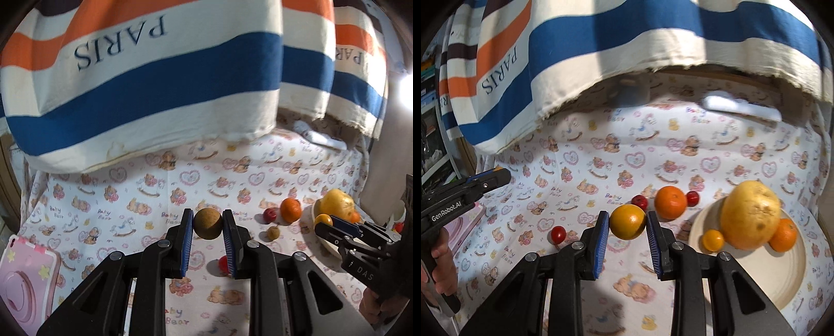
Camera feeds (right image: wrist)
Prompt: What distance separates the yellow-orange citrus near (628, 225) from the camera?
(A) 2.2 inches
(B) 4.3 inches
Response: B

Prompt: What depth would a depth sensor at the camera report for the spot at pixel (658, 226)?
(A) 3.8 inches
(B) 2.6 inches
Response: A

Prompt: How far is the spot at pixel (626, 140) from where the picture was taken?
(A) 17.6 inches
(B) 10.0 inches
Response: B

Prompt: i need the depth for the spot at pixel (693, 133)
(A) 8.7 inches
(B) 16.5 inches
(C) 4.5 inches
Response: A

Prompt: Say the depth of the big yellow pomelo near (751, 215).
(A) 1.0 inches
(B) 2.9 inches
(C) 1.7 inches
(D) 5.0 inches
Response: D

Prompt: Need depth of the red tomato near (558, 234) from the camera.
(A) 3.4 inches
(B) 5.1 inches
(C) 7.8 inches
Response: C

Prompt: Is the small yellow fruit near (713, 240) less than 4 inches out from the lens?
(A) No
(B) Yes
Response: A

